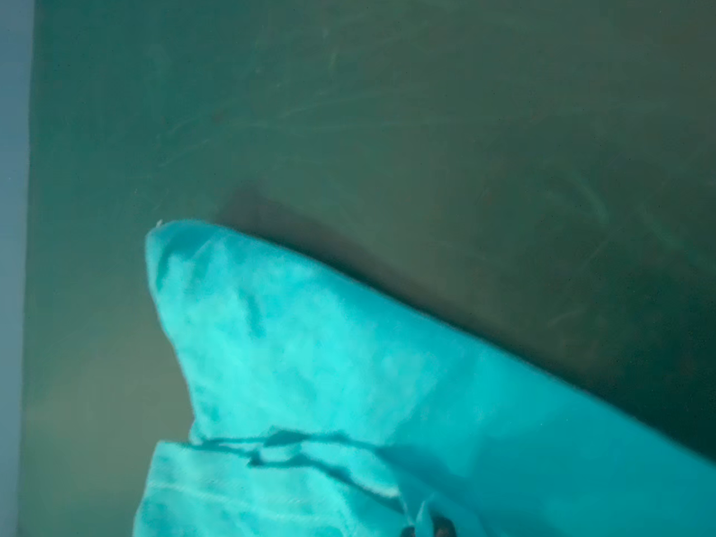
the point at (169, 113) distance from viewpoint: 20.8cm.
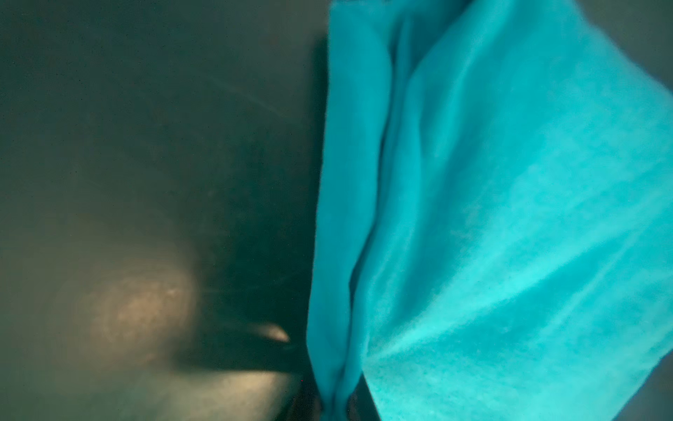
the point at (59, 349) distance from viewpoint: 7.0cm.
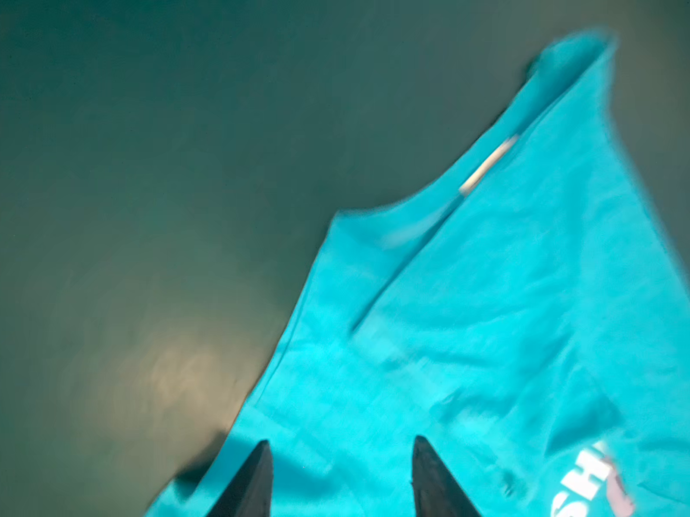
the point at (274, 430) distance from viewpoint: 17.7cm.
